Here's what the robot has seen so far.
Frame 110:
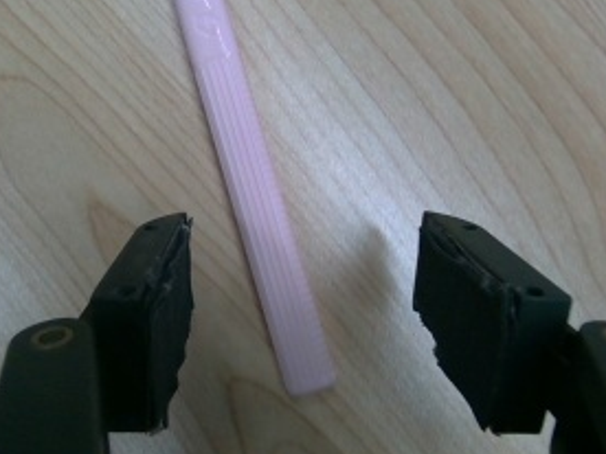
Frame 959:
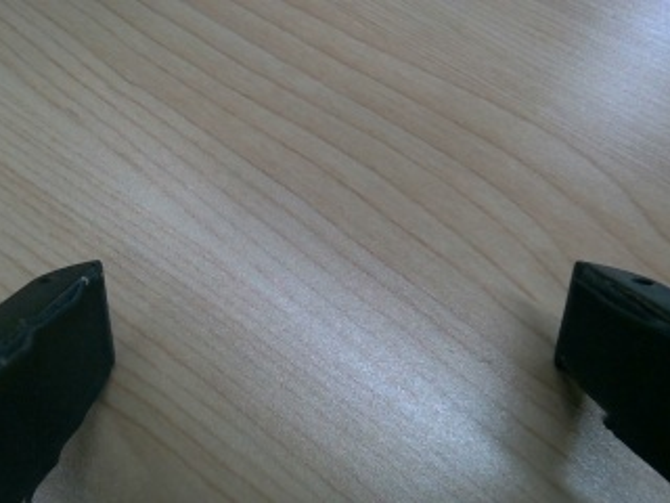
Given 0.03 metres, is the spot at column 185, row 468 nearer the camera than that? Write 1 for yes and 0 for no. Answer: 0
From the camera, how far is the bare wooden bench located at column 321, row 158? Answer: 0.121 metres.
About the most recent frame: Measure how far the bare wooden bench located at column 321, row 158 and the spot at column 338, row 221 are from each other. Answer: I'd say 0.020 metres.
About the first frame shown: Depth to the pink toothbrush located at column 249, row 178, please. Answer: I'd say 0.121 metres.
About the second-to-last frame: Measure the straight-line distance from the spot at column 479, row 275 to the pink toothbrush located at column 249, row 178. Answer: 0.063 metres
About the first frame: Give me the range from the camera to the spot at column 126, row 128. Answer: That's 0.122 metres.
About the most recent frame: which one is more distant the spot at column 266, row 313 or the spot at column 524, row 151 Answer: The spot at column 524, row 151, I'd say.
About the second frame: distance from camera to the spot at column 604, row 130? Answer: It's about 0.132 metres away.
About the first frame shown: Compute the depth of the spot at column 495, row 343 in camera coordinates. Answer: Maybe 0.074 metres.
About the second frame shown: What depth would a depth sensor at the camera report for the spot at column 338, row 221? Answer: Its depth is about 0.113 metres.
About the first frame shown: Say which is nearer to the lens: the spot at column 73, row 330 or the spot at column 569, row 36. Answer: The spot at column 73, row 330 is closer.
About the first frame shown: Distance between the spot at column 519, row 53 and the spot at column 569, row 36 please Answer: approx 0.015 metres
